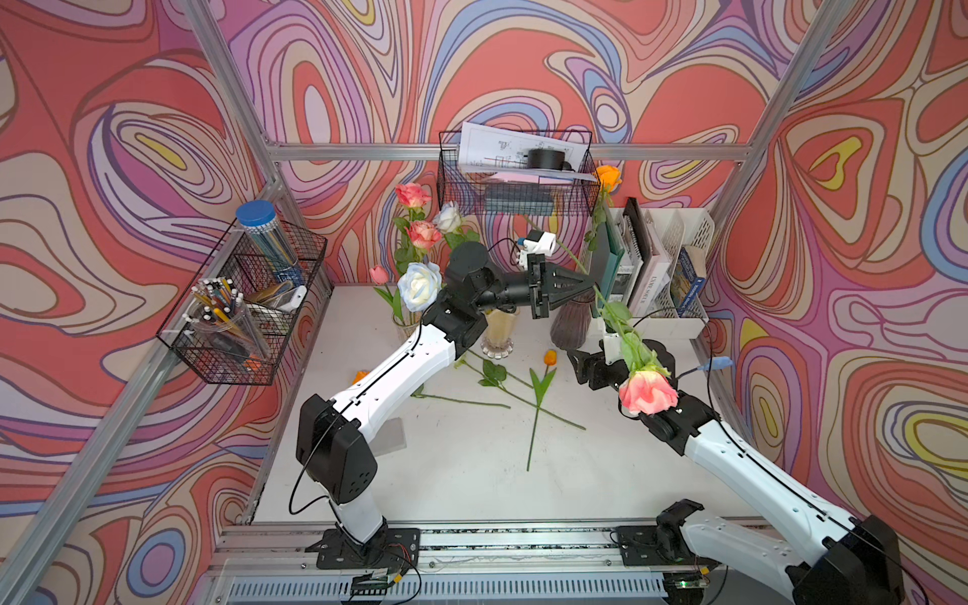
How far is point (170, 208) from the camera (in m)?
0.648
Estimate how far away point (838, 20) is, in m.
0.705
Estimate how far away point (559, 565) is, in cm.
73.6
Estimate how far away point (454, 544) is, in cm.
76.4
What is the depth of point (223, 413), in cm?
79.3
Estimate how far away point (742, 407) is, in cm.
98.1
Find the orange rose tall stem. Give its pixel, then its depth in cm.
(609, 178), 87.6 cm
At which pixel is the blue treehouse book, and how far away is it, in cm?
(686, 286), 102.7 cm
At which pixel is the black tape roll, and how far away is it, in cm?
(552, 160), 83.7 cm
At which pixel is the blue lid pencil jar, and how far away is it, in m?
(258, 218), 0.715 m
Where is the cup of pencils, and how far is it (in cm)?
(219, 312), 58.4 cm
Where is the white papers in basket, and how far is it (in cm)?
(483, 149), 87.7 cm
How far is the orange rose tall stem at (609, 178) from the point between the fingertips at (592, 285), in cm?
42.2
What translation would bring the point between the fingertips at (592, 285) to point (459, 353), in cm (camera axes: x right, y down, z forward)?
-20.9, 10.7, -1.3
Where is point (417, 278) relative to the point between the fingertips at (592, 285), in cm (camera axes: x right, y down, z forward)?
-28.3, -1.6, 3.4
